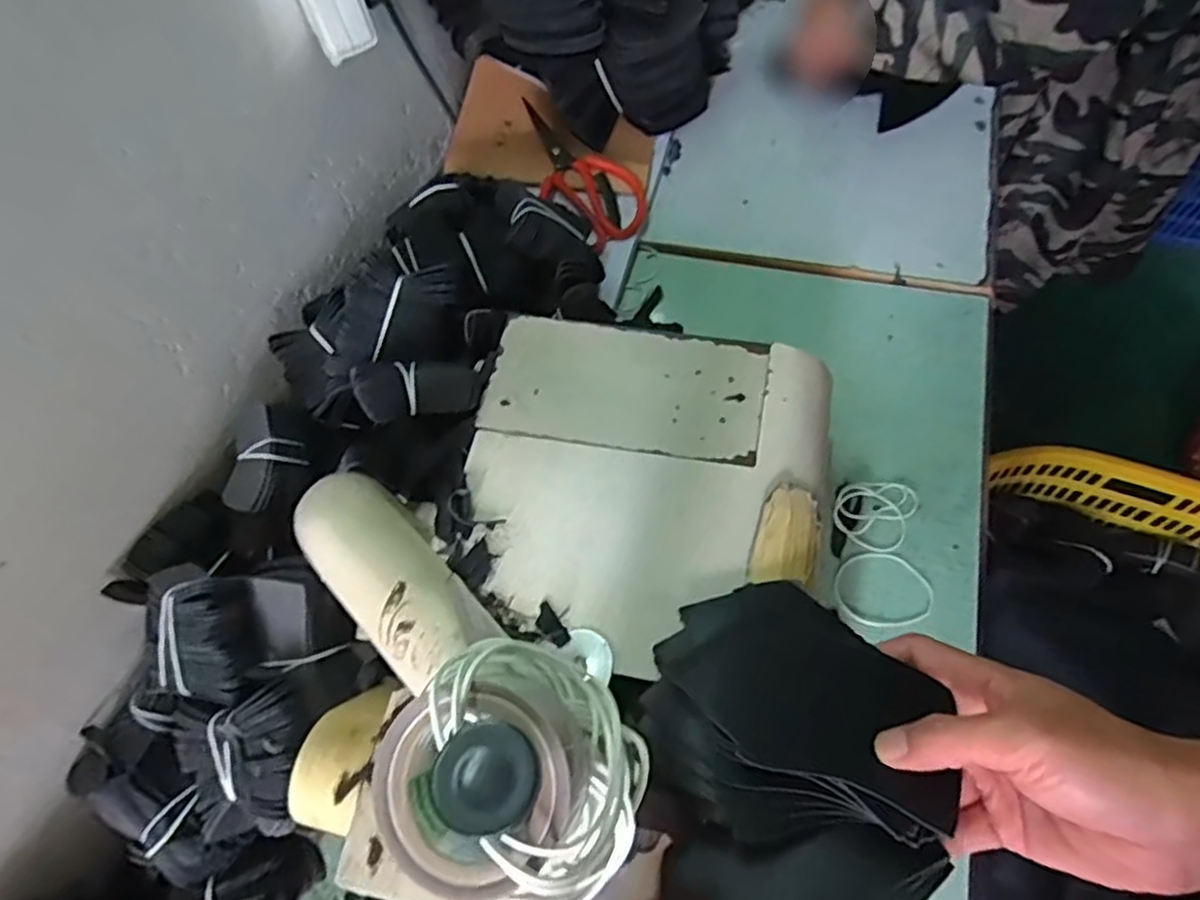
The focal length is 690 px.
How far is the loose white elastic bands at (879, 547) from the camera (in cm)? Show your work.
Edge pixels: (883, 481), (883, 634)
Physical size ≈ 11.8 cm
Size in the image = 634 − 481 = 153 px
Distance from the camera = focal length × physical size / size in the image = 690 × 11.8 / 153 = 53.2 cm
